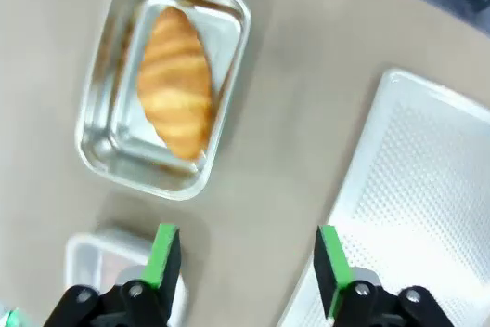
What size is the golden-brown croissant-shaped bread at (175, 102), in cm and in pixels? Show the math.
Actual size ≈ 13.8 cm
Opposite edges: (168, 7), (179, 157)
Apparent size = √((179 − 168)² + (157 − 7)²) = 150 px
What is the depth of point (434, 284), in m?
0.361
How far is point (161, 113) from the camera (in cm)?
28.5
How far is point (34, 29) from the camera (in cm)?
31.6
